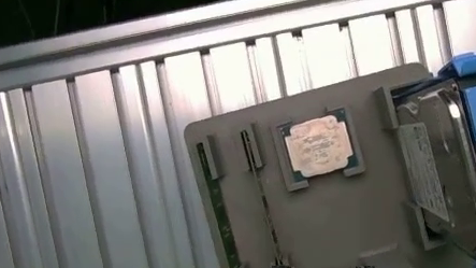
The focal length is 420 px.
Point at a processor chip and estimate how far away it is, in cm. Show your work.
Location: (319, 144)
Endpoints: (288, 154), (348, 138)
Apparent size = √((348 − 288)² + (154 − 138)²) = 62 px
True size ≈ 5.0 cm
Depth = focal length × true size ÷ apparent size = 420 × 5.0 ÷ 62 = 33.9 cm
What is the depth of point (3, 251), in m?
0.369
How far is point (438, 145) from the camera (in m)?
0.236
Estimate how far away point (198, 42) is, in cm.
36.0
